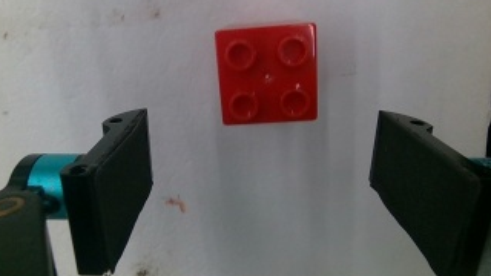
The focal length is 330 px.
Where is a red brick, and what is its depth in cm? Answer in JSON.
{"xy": [266, 74], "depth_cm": 10.9}
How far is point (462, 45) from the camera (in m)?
0.136
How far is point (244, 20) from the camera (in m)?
0.141
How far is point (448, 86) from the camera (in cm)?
14.1
